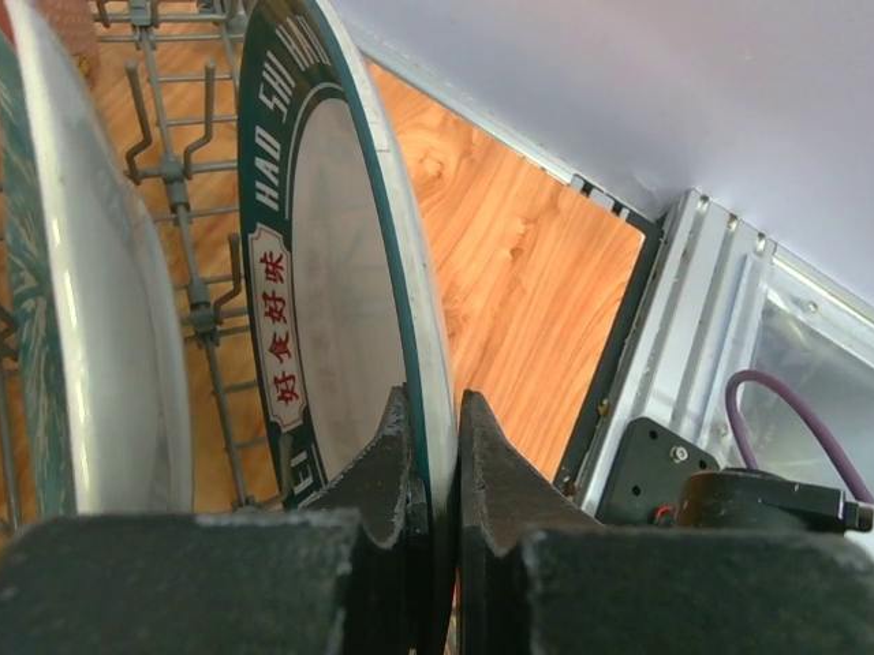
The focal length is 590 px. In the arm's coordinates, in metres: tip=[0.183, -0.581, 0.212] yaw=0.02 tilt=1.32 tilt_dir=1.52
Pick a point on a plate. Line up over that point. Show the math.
Plate: at (100, 333)
Spot straight below the gripper: (345, 504)
Offset right in the picture: about -0.069 m
Offset up in the picture: about -0.008 m (measured in the arm's xy plane; from this camera angle, the point appears above the landing spot)
Picture right, in the arm's axes = (cos(yaw), sin(yaw)) = (cos(0.02), sin(0.02)) = (1.000, 0.020)
Picture up, in the arm's axes = (-sin(yaw), cos(yaw)) = (-0.020, 1.000)
Move = offset right * picture right + offset up * picture up = -0.069 * (1.000, 0.020) + (-0.008) * (-0.020, 1.000) = (-0.069, -0.009) m
Goal = tip + move = (0.183, -0.581) + (-0.069, -0.009) = (0.114, -0.590) m
Length of the move = sqrt((-0.069)^2 + (-0.009)^2) = 0.070 m
Lined up before the move (within 0.02 m)? 0.070 >= 0.02, so no
